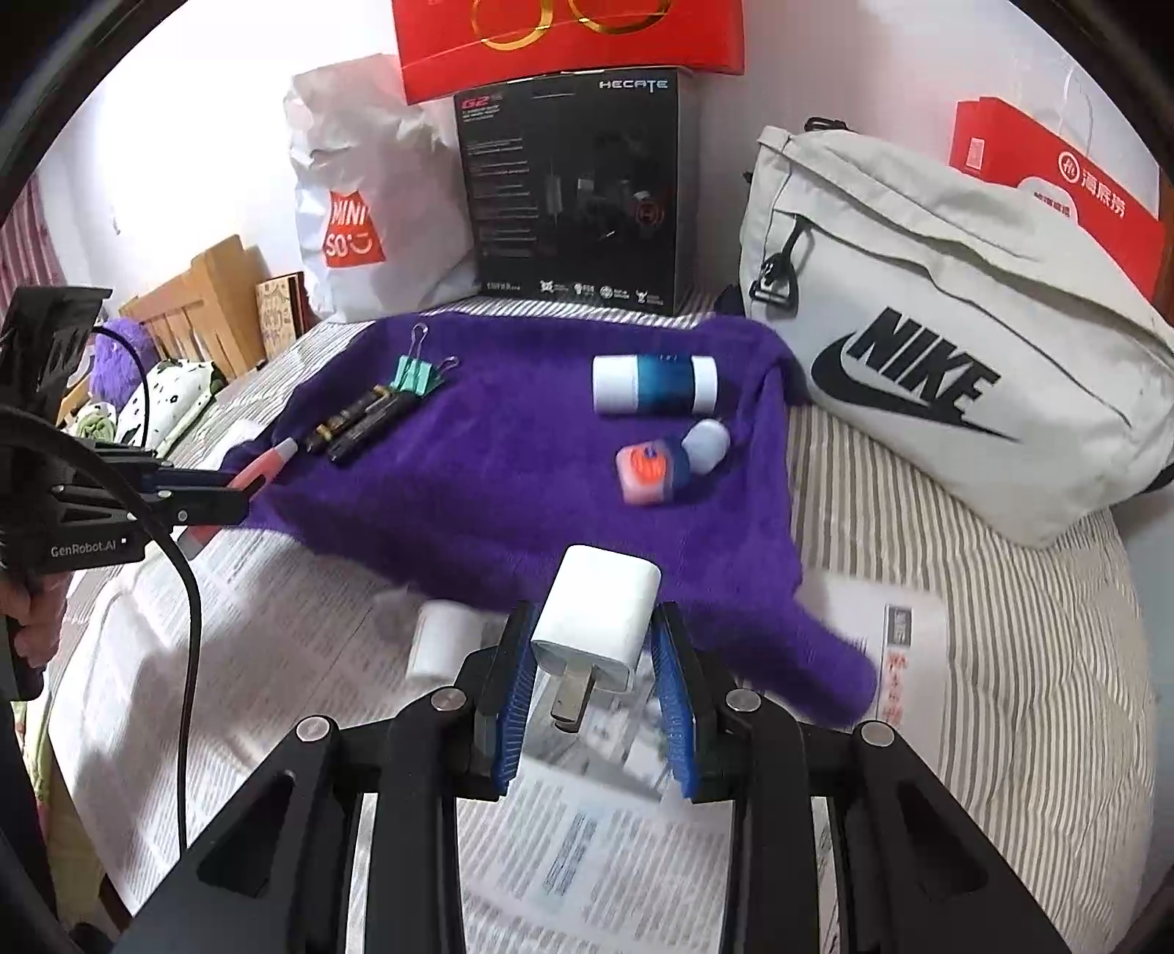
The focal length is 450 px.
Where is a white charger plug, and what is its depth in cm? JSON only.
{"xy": [596, 610], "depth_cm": 10.3}
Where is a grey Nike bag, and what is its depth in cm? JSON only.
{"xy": [939, 306], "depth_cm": 18.6}
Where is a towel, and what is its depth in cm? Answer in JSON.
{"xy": [470, 501], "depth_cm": 24.2}
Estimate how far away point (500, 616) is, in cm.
19.7
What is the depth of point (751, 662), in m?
0.158
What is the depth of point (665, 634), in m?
0.102
